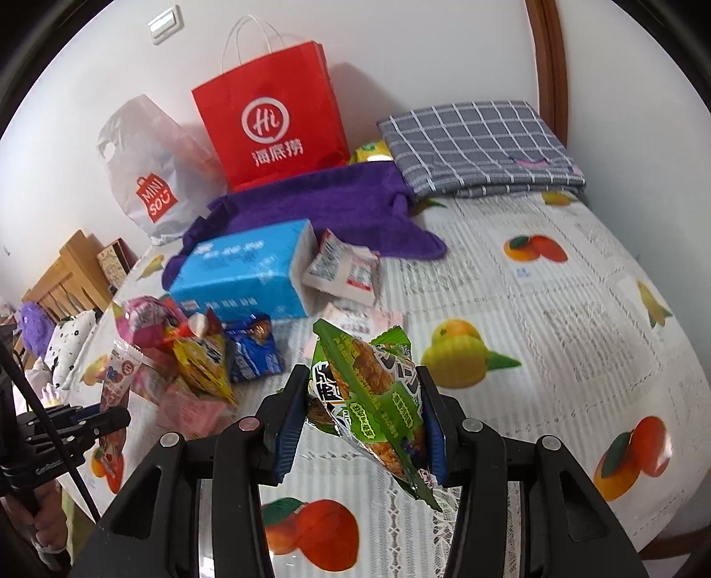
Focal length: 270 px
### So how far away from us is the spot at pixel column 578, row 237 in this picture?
258 mm

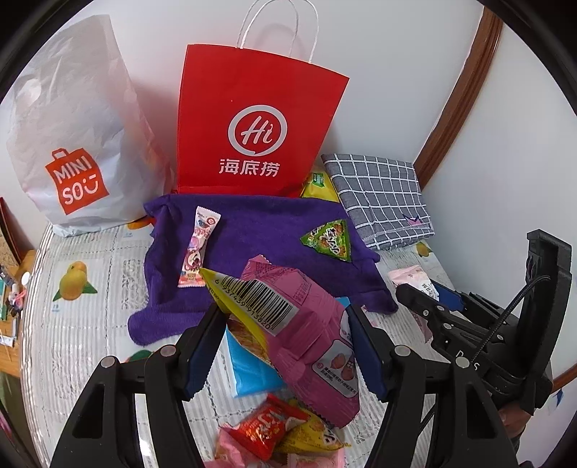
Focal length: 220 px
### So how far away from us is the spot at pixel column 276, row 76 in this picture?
216 mm

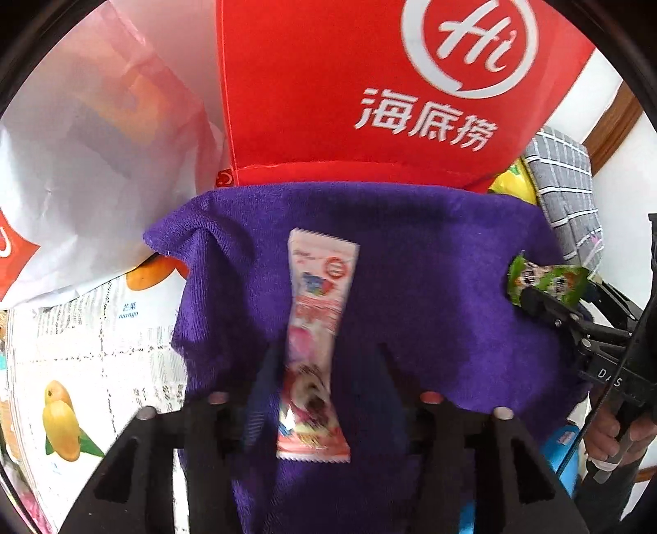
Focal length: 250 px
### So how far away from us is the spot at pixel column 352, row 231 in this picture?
168 mm

